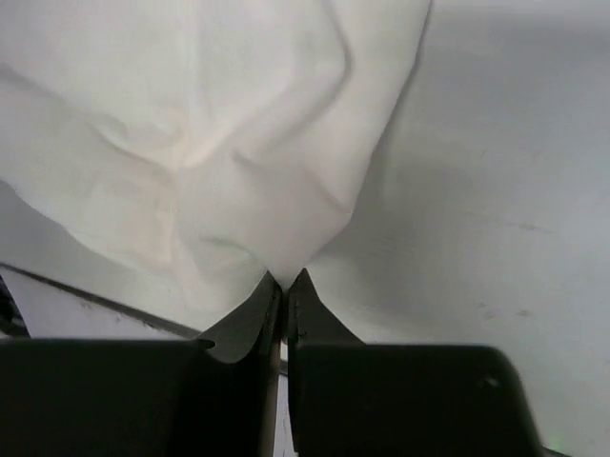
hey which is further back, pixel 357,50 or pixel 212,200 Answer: It would be pixel 212,200.
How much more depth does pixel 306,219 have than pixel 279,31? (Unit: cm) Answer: Pixel 306,219 is 3.6 centimetres farther back.
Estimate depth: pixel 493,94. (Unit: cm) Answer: About 13.8 centimetres from the camera.
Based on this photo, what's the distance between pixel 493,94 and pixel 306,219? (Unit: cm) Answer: My estimate is 9.2 centimetres.
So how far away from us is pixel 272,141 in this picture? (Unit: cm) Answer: Maybe 16.3 centimetres.
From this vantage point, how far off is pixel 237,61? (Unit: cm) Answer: Depth: 15.5 centimetres.
